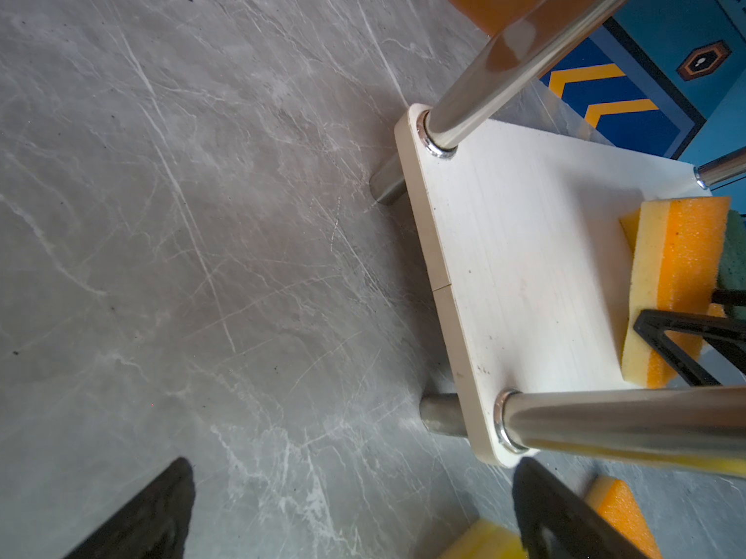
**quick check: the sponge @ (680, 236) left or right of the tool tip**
right

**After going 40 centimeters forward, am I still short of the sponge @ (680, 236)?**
no

